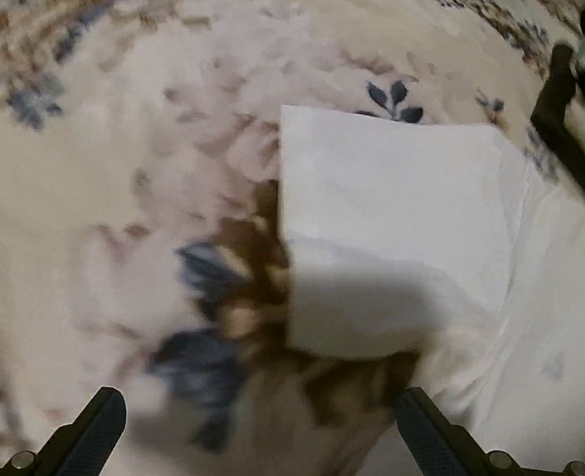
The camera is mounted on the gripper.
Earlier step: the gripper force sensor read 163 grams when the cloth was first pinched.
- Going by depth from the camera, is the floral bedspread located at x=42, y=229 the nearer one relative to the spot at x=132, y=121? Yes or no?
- yes
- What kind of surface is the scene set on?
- A floral-patterned fabric, like a bedspread
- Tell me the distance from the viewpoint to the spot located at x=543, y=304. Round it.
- 0.17 meters
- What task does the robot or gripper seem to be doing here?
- It seems to be handling or folding a piece of white cloth.
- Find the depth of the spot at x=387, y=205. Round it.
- 0.17 meters
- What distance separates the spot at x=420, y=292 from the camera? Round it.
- 0.16 meters
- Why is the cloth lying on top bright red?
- It isn't red; it's white.
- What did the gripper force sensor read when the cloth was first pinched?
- 163 grams
